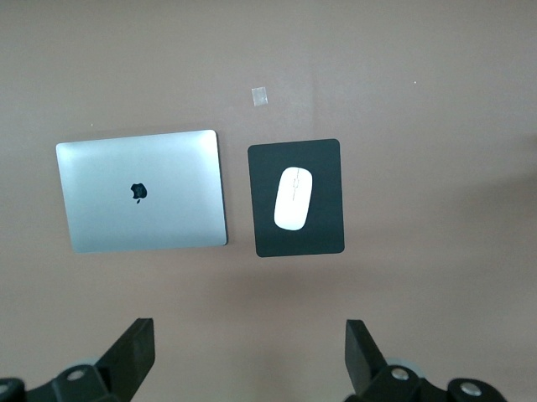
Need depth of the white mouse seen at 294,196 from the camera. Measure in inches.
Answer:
23.1 in
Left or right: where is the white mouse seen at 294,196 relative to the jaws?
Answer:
Right
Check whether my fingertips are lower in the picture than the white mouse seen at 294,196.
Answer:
Yes
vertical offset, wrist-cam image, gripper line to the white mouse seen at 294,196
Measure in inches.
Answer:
Up by 1.6 in
